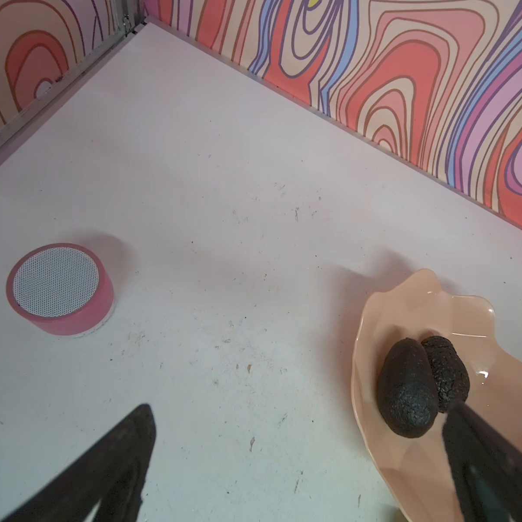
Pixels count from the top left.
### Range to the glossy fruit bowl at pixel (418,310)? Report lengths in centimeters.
38.2 cm

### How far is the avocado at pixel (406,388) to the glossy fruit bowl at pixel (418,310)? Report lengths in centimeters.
11.3 cm

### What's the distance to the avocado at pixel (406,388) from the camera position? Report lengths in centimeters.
29.8 cm

